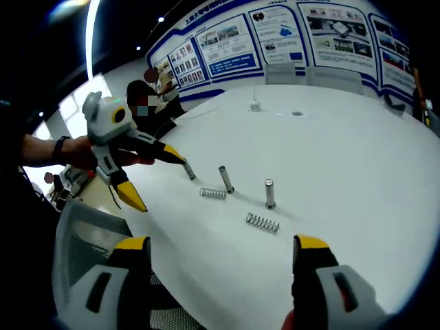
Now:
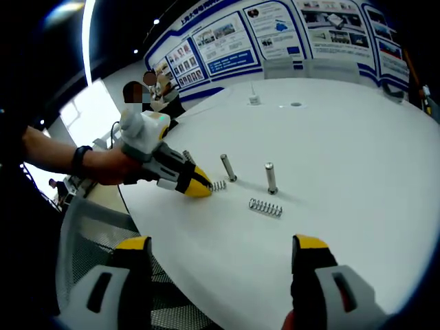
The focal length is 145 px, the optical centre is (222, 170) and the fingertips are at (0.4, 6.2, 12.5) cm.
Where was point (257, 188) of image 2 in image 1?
[255, 201]
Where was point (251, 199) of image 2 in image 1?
[249, 213]
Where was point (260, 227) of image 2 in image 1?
[257, 242]
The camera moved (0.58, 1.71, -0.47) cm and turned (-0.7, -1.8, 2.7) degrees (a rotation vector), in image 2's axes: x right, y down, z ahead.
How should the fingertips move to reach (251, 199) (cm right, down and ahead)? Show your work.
Match in image 1: (249, 213)
Lens distortion: too large to triangulate
Depth ≈ 21.8 cm
Right of the camera ≈ 4.6 cm
Down from the camera ≈ 4.5 cm
Offset = (right, down, depth) - fingertips = (4.6, 4.5, 21.8) - (0.4, 6.2, 12.5) = (4.2, -1.7, 9.3) cm
If I closed now, would that point be between the fingertips? no
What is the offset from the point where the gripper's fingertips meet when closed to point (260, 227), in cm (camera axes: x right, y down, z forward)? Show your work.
Match in image 1: (257, 242)
Lens distortion: too large to triangulate
Depth ≈ 18.9 cm
Right of the camera ≈ 5.4 cm
Down from the camera ≈ 8.1 cm
Offset = (right, down, depth) - fingertips = (5.4, 8.1, 18.9) - (0.4, 6.2, 12.5) = (5.0, 1.9, 6.4) cm
If I closed now, would that point be between the fingertips? no
